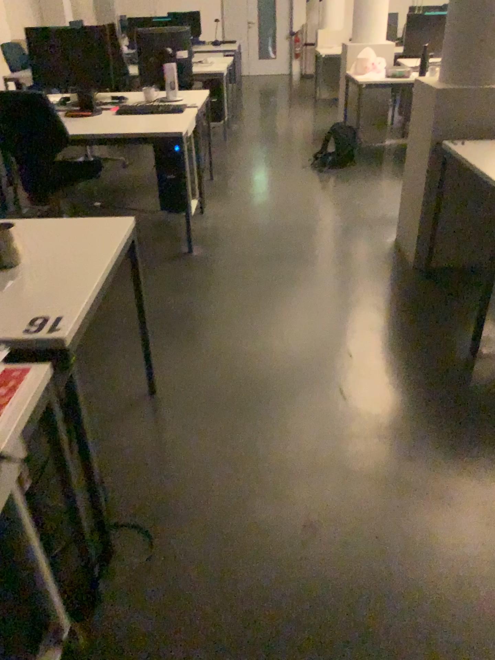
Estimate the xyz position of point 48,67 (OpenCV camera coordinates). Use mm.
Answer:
(-1262, -1635, 3520)

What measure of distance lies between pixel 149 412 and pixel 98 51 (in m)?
2.80

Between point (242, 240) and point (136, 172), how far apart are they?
1821 millimetres

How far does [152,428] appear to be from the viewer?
6.67 feet

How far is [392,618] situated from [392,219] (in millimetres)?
3060

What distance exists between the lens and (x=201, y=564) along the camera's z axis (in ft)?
5.04

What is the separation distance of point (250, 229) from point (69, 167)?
1233 mm

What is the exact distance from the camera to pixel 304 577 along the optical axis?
4.89ft

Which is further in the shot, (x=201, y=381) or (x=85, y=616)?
(x=201, y=381)

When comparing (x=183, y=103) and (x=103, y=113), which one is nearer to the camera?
(x=103, y=113)

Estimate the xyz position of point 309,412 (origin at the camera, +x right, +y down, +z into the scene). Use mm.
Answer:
(240, 342, 2102)

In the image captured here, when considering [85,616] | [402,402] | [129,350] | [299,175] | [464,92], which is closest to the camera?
[85,616]

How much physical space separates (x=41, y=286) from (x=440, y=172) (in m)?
2.32

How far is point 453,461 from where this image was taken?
1851 millimetres

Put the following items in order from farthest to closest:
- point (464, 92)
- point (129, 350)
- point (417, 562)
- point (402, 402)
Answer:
1. point (464, 92)
2. point (129, 350)
3. point (402, 402)
4. point (417, 562)

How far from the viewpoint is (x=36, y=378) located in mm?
1060

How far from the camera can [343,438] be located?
198 centimetres

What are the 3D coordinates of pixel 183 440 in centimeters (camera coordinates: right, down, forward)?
(-23, 42, 197)

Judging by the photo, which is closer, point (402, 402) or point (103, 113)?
point (402, 402)

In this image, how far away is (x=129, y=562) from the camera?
1543 millimetres

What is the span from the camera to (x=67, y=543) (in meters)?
1.50

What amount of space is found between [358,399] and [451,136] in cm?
156

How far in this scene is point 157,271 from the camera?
3268 mm
